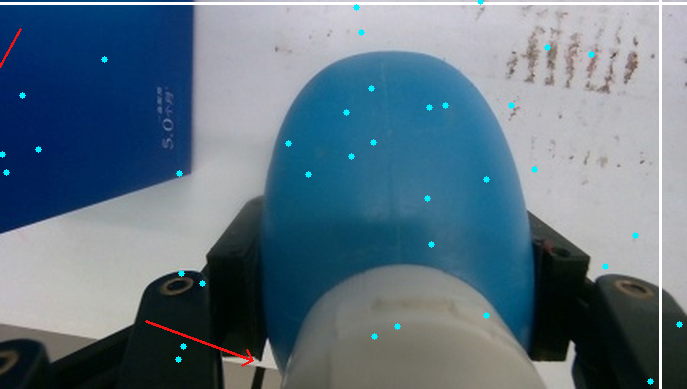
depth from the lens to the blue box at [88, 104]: 14 cm
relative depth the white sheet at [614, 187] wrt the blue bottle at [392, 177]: 14 cm
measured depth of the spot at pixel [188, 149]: 22 cm
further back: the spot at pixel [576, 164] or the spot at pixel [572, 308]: The spot at pixel [576, 164]
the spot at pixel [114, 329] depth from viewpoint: 26 cm
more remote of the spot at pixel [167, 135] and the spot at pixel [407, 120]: The spot at pixel [167, 135]
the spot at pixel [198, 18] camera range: 21 cm
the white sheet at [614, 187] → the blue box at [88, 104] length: 28 cm
